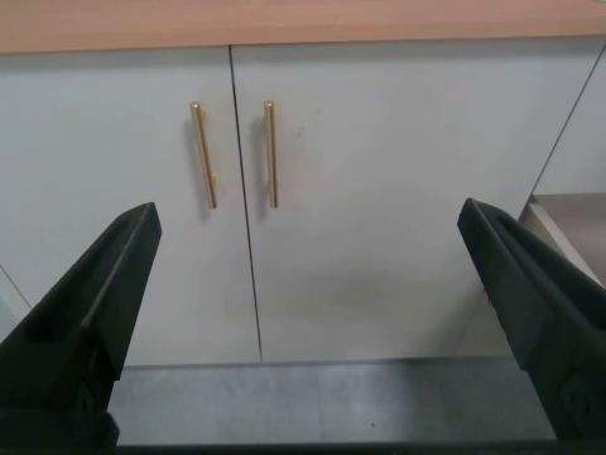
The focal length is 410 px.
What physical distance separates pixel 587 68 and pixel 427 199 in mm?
220

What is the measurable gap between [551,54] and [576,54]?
28 millimetres

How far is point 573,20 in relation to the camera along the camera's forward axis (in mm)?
404

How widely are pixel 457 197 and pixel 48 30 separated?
50.7 centimetres

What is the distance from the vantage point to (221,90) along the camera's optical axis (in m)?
0.43

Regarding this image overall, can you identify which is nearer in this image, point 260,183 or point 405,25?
point 405,25

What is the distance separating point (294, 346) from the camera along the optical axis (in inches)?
31.05

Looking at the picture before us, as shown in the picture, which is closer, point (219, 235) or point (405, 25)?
point (405, 25)

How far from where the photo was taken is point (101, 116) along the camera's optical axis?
1.429 ft

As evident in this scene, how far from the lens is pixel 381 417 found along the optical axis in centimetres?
86.6

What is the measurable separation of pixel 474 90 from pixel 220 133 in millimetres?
284

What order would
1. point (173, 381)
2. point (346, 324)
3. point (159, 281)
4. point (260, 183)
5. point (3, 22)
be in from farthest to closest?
1. point (173, 381)
2. point (346, 324)
3. point (159, 281)
4. point (260, 183)
5. point (3, 22)

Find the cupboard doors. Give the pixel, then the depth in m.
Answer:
(259, 277), 0.639 m

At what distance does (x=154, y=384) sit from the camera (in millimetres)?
887

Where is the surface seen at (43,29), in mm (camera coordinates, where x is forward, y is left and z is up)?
(363, 238, 182)

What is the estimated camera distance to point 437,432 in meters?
0.85

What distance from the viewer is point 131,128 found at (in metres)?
0.45

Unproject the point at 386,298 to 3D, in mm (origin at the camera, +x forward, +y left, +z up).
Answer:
(710, -142, -122)
